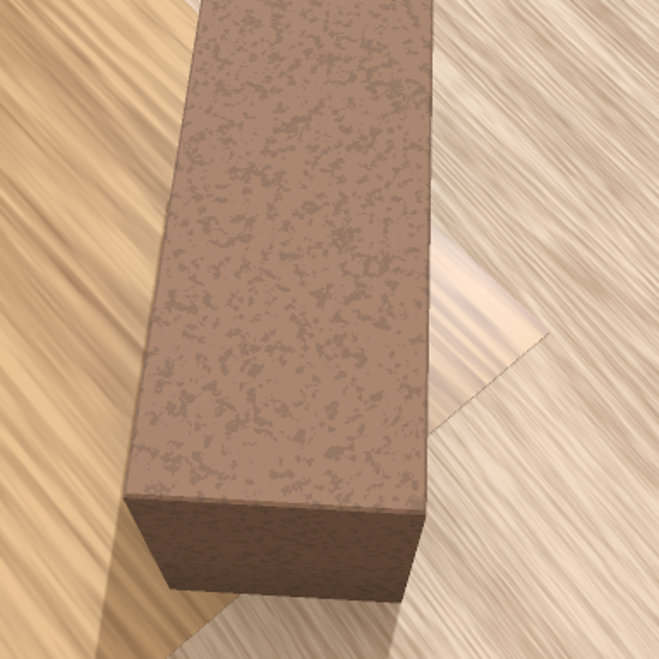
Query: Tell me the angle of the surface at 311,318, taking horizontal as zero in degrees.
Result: 0
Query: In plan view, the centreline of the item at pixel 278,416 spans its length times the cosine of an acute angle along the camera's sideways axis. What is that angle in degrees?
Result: 87
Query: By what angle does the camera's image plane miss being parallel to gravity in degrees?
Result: 62
